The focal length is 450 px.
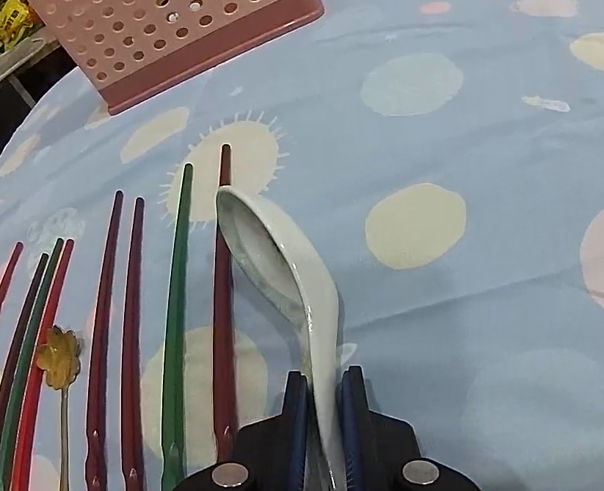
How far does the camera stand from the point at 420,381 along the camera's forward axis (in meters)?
0.118

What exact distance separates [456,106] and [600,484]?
15.1 cm

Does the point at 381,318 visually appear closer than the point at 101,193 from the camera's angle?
Yes

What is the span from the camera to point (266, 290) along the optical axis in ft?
0.504

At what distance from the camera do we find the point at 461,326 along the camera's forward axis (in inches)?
4.83

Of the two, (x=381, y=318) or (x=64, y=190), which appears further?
(x=64, y=190)

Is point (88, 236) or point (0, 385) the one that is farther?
point (88, 236)

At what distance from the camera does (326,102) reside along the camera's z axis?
0.706ft

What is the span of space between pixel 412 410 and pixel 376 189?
3.31 inches

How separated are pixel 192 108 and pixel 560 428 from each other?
25.7cm

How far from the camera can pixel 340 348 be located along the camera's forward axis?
13.1cm

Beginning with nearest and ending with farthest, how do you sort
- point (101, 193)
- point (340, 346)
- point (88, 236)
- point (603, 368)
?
point (603, 368), point (340, 346), point (88, 236), point (101, 193)

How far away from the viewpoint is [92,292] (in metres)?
0.202

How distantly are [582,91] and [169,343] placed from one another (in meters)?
0.195

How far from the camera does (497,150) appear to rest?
0.155 metres

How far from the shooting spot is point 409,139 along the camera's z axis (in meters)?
0.176

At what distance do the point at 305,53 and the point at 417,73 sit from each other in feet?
0.274

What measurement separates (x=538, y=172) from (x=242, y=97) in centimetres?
17.1

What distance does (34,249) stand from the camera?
25.6 centimetres

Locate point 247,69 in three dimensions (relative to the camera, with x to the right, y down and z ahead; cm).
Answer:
(-3.6, -11.3, 27.6)

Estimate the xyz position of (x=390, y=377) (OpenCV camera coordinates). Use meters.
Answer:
(0.025, 0.037, 0.122)

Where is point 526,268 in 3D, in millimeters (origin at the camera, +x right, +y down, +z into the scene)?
(67, 6, 124)

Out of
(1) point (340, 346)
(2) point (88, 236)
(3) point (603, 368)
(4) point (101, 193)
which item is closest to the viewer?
(3) point (603, 368)
